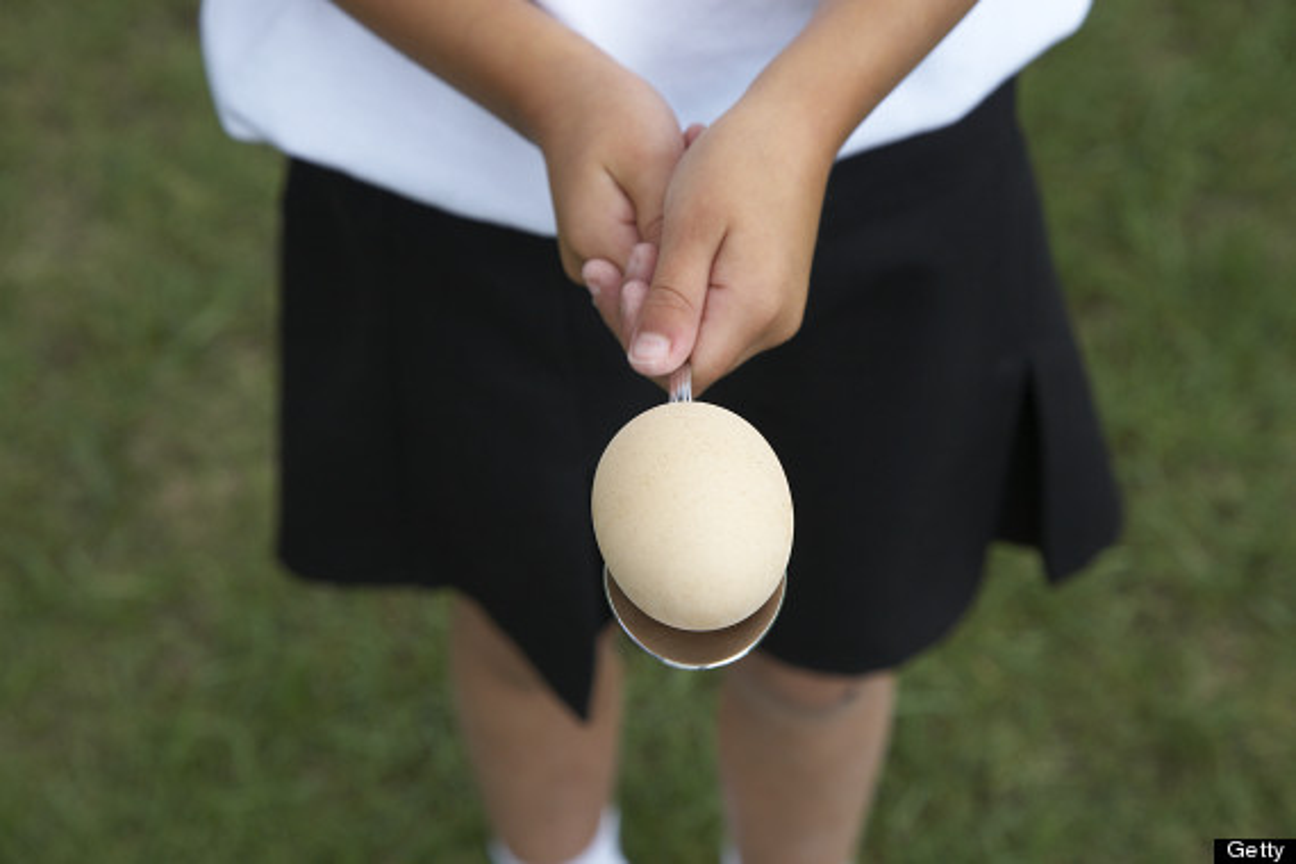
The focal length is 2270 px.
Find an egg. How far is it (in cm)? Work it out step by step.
Pixel: (692, 514)
Endpoints: (665, 405), (721, 626)
Span in pixels = √((721 − 665)² + (626 − 405)²) = 228 px
Real span ≈ 5.1 cm
Distance from the camera = focal length × real span ÷ span in pixels = 2270 × 5.1 ÷ 228 = 50.8 cm
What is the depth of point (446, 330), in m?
0.61
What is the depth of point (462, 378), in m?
0.61
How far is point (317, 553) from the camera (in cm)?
67.9
